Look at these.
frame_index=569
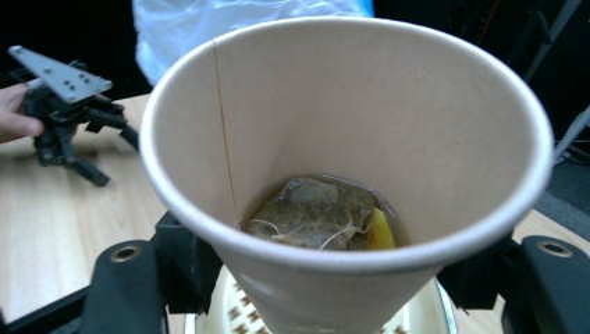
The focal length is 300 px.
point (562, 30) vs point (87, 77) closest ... point (87, 77)
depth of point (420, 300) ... 7.2 in
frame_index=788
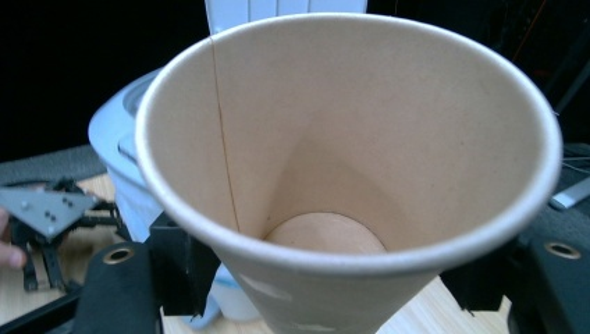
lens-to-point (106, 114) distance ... 9.4 in
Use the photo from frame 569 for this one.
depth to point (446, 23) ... 64.9 in
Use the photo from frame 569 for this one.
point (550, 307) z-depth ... 2.0 in
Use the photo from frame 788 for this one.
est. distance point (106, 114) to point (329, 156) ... 7.9 in
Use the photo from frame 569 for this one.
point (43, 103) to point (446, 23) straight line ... 73.4 in
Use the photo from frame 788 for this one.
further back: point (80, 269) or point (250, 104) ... point (80, 269)
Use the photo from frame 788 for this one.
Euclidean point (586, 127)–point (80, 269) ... 86.4 in
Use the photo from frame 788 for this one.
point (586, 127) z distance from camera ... 62.0 in
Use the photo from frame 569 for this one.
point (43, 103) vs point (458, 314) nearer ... point (458, 314)
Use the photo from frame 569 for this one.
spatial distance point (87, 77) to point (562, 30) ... 82.0 in
